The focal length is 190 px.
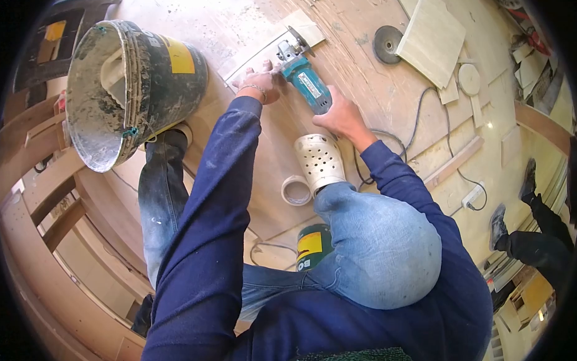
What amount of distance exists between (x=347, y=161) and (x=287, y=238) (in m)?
0.376

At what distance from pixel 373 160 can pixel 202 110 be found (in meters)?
0.485

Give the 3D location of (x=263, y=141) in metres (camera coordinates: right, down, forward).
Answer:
(-0.072, -0.112, 0.544)

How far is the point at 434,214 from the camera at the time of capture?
262 millimetres

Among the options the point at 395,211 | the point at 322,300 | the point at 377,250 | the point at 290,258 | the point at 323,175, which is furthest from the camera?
the point at 290,258

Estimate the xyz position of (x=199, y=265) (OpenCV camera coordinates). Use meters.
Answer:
(-0.087, 0.083, 0.161)

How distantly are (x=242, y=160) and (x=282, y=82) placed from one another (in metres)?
0.320

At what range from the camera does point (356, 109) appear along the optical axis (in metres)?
0.384

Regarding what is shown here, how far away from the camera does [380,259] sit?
0.155 m

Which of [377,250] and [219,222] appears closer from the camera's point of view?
[377,250]

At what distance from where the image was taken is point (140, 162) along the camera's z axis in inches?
16.48

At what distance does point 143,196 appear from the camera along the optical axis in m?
0.391

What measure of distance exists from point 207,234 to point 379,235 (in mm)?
174

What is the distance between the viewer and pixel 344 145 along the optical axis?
535 mm

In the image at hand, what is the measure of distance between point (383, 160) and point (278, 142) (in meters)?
0.303

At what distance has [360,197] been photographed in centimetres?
26.9

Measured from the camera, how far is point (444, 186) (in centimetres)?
59.0

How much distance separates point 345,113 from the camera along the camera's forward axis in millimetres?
368

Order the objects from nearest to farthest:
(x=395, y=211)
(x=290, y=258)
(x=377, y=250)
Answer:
1. (x=377, y=250)
2. (x=395, y=211)
3. (x=290, y=258)

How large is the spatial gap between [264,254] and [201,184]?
26.44 inches

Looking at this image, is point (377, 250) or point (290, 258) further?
point (290, 258)

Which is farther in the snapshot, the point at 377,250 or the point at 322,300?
the point at 322,300

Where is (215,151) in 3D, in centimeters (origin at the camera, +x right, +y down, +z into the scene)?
(-9.4, -3.7, 23.4)
